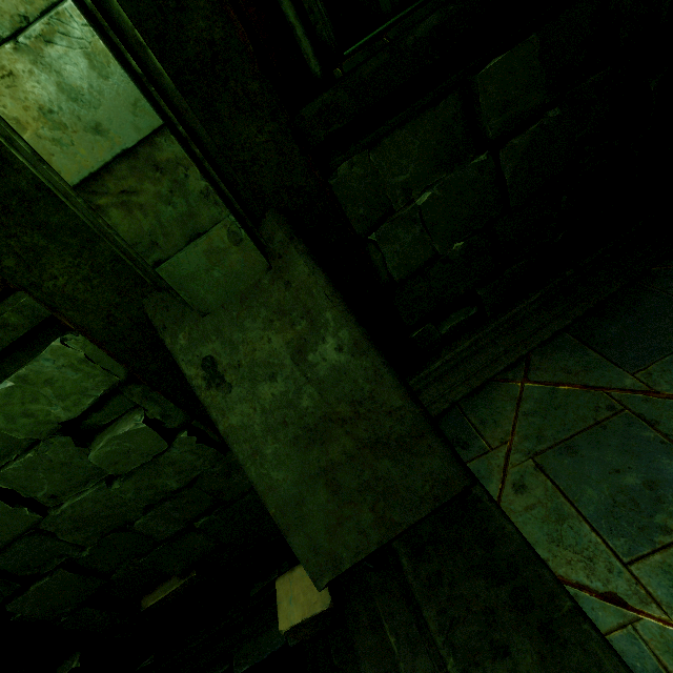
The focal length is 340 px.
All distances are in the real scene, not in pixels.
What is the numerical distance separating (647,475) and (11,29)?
3.38m

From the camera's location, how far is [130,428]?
221 cm

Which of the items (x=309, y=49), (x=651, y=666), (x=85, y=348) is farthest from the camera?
(x=85, y=348)

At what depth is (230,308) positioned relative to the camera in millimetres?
1809

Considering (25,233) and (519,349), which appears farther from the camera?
(519,349)

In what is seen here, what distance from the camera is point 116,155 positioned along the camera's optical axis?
1.38 m

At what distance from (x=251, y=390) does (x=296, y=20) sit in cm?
195

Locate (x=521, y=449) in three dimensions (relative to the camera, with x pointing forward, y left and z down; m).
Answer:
(2.22, -1.22, 0.75)

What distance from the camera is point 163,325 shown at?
183 cm

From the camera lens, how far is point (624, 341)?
2.38m

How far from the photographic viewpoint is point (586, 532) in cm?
178

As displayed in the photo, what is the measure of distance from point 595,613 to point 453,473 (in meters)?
0.90

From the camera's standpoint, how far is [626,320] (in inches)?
97.5

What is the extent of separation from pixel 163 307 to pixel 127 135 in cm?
82

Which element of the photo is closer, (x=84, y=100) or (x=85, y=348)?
(x=84, y=100)

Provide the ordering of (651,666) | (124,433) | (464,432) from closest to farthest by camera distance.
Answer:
(651,666) → (124,433) → (464,432)

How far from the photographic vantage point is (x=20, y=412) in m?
2.00

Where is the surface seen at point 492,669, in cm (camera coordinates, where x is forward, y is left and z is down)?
(160, -74, 159)

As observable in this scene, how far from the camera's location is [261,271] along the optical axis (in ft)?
5.90

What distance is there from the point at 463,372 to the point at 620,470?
112 cm

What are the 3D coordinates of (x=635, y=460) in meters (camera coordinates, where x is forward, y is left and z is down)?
(1.89, -1.68, 0.69)

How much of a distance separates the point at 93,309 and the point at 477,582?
2.56 m

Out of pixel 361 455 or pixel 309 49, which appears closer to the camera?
pixel 361 455
